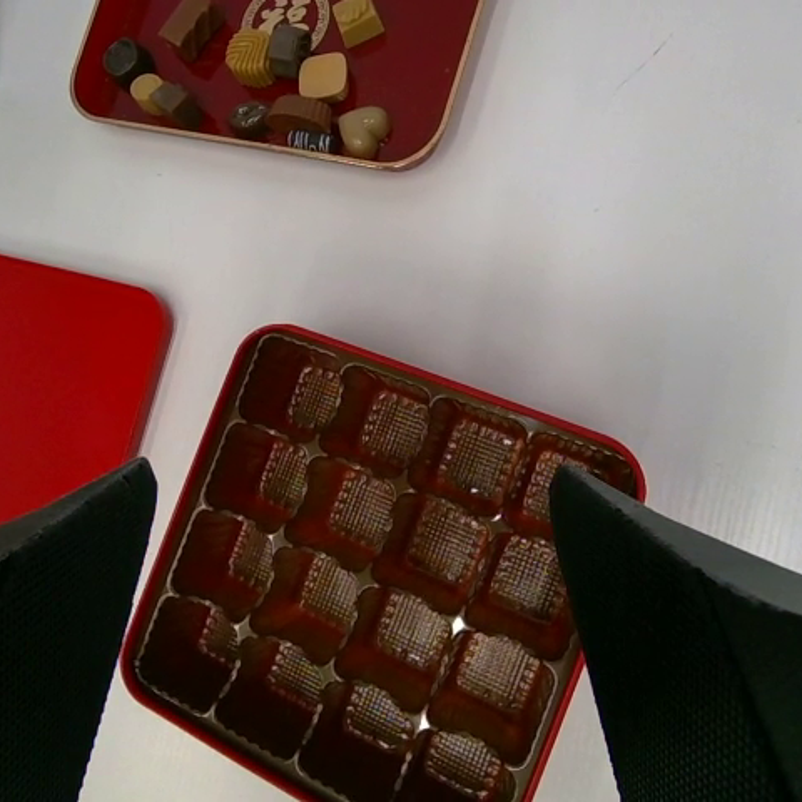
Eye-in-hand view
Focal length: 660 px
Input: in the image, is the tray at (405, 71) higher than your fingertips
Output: yes
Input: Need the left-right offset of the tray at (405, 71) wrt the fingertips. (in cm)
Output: right 2.5
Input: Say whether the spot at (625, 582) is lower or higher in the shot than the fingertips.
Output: lower
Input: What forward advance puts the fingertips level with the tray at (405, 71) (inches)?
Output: 11.1
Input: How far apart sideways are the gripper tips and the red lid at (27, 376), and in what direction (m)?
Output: left 0.202
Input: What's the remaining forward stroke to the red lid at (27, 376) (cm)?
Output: 18.3
